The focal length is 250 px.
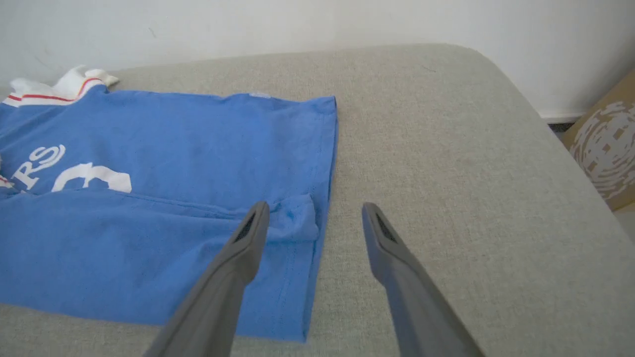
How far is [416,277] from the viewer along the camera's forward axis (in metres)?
0.07

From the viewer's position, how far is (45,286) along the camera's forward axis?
178mm

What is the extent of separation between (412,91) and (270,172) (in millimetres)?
203

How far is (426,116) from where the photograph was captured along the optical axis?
0.27 m

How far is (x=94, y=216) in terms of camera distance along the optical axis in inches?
7.91

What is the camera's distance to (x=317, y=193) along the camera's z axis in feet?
0.70

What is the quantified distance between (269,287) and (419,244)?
0.12 meters

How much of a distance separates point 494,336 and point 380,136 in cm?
18.4

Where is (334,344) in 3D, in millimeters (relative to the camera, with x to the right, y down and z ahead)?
(13, 111, 161)

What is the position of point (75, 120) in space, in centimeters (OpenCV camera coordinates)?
(-29.0, -6.8, 28.4)

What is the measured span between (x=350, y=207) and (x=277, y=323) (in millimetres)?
100

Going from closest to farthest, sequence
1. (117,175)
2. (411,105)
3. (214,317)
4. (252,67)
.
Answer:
1. (214,317)
2. (117,175)
3. (411,105)
4. (252,67)

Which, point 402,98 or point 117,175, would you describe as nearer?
point 117,175

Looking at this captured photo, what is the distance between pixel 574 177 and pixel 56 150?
0.54 meters

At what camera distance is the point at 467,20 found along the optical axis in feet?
1.49

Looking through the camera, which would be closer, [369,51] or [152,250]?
[152,250]

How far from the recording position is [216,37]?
0.46 metres

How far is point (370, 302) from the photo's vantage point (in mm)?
171

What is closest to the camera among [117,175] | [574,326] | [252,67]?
[574,326]

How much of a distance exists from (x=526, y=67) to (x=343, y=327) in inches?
27.16

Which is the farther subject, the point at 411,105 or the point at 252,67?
the point at 252,67

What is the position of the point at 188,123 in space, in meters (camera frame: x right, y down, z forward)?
(-0.140, -0.059, 0.268)

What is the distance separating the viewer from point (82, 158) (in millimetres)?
244
